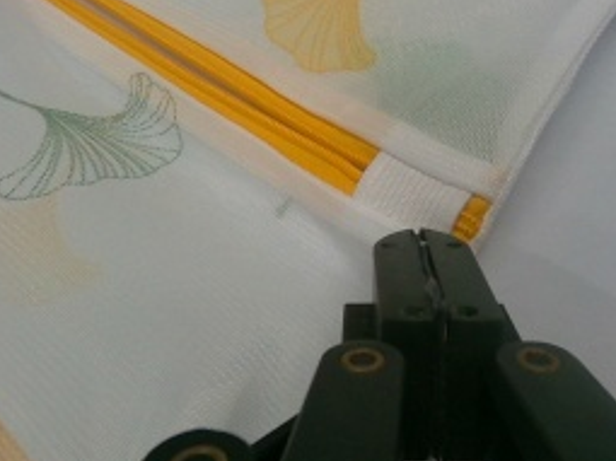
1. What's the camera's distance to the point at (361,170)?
0.127 meters.
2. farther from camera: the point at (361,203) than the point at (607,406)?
Yes.
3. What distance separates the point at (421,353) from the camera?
0.073 meters.
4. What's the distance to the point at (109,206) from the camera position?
0.152 meters.
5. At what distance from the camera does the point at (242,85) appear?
0.146 meters.
